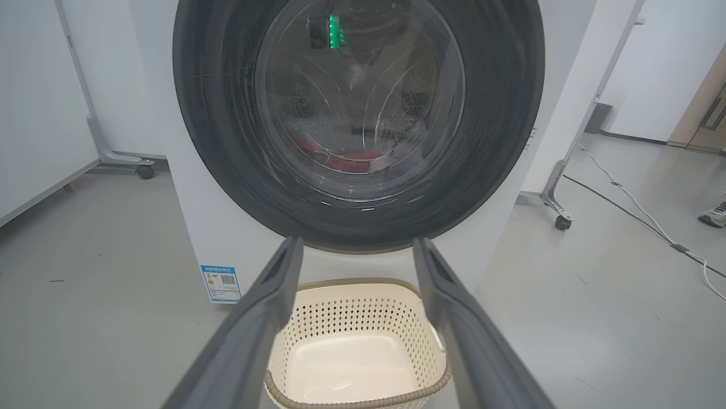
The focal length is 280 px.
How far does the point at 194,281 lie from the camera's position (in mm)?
667

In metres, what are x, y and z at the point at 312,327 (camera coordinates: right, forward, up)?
(-0.099, 0.548, -0.211)

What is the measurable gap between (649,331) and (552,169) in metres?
0.645

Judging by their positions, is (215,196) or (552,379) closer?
(215,196)

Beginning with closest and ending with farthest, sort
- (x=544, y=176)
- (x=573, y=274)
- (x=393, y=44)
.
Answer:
(x=393, y=44) < (x=573, y=274) < (x=544, y=176)

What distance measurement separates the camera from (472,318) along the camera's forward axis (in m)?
0.067

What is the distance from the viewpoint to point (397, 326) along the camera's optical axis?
1.877ft

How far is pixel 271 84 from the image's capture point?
15.15 inches

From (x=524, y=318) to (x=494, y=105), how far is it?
56.1 cm

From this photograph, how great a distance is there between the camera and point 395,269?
550mm

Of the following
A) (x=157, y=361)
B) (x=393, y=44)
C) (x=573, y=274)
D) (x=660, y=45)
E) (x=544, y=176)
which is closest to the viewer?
(x=393, y=44)

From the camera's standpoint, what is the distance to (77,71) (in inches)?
34.38

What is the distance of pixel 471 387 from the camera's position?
0.057 meters

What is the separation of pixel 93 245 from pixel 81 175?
54.1cm

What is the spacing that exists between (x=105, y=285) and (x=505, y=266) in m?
1.070

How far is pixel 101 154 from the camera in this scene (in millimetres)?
1034

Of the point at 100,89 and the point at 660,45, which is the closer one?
the point at 100,89

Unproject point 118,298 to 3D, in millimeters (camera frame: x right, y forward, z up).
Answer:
(-549, 600, -172)

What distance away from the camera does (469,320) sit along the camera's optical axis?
6.6cm

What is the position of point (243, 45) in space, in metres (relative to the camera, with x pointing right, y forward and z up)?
(-0.151, 0.340, 0.223)

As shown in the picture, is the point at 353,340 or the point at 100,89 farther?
the point at 100,89

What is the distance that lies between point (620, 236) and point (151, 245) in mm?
1673

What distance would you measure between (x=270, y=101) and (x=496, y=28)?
0.307m
